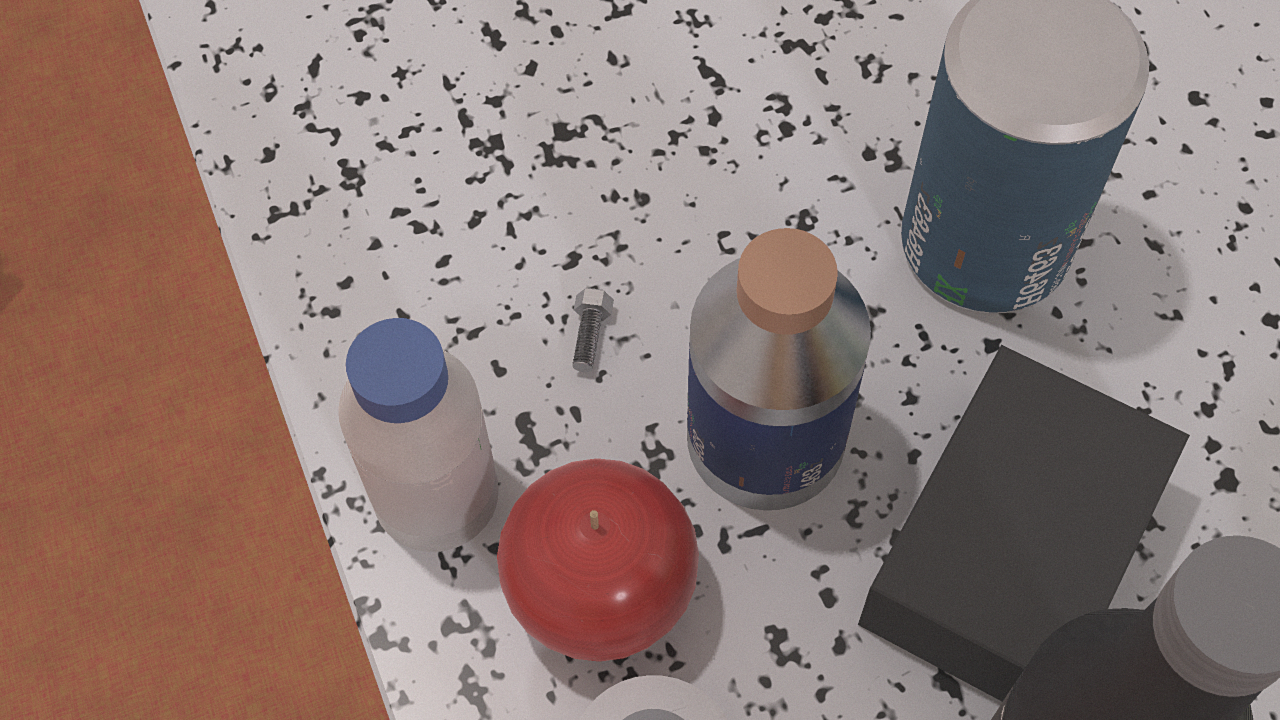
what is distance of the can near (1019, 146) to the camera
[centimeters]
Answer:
54.6 centimeters
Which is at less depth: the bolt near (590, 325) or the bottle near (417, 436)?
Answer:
The bottle
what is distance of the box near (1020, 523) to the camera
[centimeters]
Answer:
56.6 centimeters
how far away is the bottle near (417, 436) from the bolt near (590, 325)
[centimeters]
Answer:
12.1 centimeters
